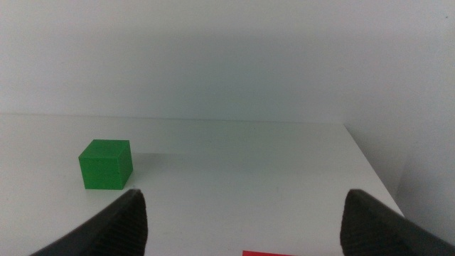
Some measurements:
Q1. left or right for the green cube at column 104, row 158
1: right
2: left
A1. 2

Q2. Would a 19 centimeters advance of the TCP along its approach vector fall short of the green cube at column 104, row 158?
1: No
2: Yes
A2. 2

